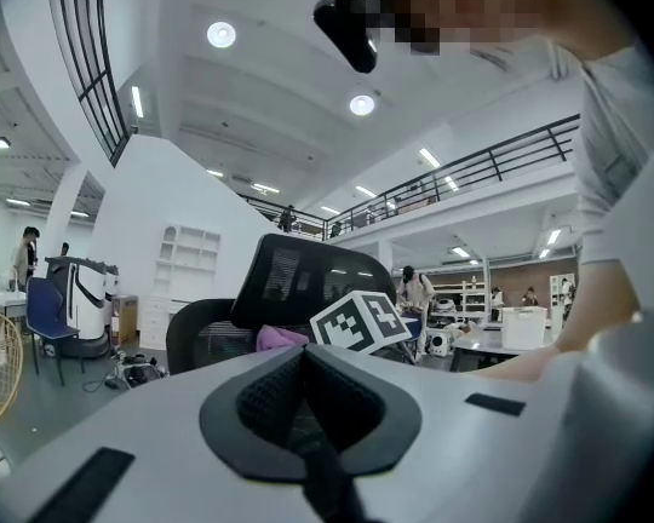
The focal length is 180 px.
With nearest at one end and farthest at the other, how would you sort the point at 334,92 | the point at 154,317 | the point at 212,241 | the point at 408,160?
the point at 154,317 → the point at 212,241 → the point at 334,92 → the point at 408,160

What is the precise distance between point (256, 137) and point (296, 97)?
1.915 m

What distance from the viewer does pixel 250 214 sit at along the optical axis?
314.8 cm

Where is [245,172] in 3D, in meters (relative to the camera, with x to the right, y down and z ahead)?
(-3.206, -3.604, 6.392)

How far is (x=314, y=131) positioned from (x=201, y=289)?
5.358m

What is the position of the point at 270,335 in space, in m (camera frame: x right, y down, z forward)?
(-0.080, 0.110, 0.247)

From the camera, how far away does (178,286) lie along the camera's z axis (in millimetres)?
2228

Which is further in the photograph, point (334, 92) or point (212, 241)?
point (334, 92)

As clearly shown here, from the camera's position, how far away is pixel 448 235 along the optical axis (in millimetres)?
3575

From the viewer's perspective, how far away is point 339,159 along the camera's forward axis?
5.734m

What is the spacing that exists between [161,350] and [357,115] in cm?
665.3

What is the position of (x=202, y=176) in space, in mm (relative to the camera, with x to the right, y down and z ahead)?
(-2195, -1556, 2638)

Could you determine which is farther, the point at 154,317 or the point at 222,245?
the point at 222,245

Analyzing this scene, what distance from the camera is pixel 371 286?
39.1cm

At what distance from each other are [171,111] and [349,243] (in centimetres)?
618.2

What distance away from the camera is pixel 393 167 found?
5.668 meters

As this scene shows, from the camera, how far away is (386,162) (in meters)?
5.466

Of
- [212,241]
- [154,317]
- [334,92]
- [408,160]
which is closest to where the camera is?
[154,317]

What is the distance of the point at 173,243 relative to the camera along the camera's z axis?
7.153 ft

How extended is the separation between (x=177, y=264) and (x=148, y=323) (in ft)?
3.187

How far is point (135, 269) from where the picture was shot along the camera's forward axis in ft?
6.022

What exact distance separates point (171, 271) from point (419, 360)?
407.5cm
